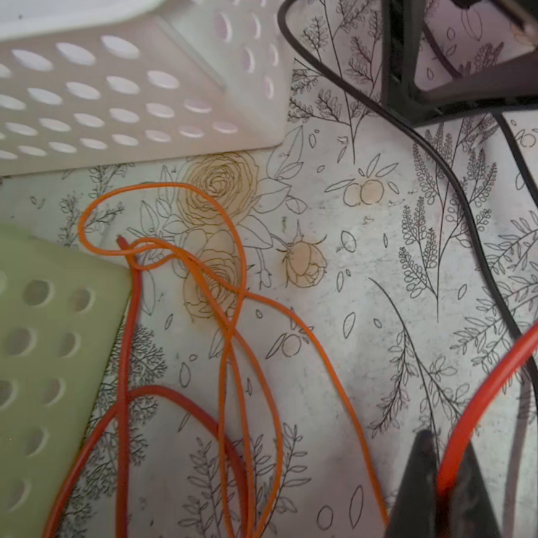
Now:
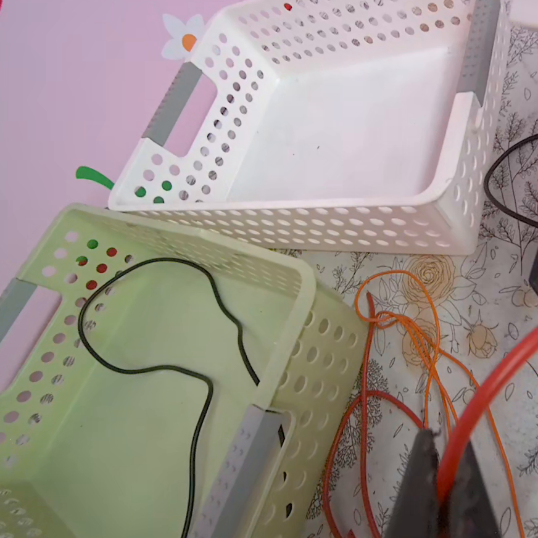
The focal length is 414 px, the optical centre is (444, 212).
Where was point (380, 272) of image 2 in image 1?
[135, 188]
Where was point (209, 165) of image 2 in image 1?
out of view
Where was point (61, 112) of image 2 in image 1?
out of view
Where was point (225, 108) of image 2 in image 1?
out of view
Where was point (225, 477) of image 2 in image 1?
out of view
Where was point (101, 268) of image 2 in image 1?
out of view
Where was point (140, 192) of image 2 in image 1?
out of view
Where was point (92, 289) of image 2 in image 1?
out of view
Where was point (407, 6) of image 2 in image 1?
out of view
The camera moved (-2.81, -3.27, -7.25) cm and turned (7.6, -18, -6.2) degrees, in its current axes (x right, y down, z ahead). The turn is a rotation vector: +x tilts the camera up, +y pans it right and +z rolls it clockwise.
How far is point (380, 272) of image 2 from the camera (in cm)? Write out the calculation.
Match in image 1: (135, 188)
Lens distortion: small
With the camera's turn undone = (135, 188) rotated by (-7.6, 18, 6.2) degrees = (305, 221)
Disparity in x = 305 - 380 = -75 px
Pixels from centre = 305 - 444 = -139 px
Depth = (focal length · move right - pixels from centre · move ahead) / disparity = (414 · (-2.81) - (-139) · (-7.25)) / (-75) = (-1163.34 - 1007.75) / (-75) = -2171.09 / (-75) = 28.9 cm
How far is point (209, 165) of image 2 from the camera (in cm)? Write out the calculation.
Match in image 1: out of view, so can't triangulate
Depth by eye ≈ 38.9 cm
